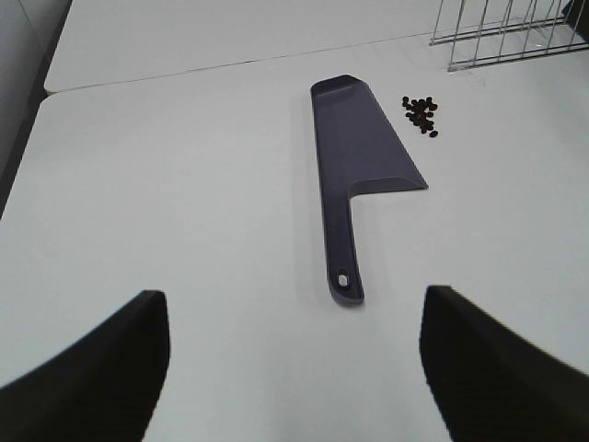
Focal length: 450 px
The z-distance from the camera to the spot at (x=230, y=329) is 39 centimetres.
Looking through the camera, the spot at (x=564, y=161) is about 49 centimetres away.
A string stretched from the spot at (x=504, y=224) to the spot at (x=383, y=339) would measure 17 centimetres.
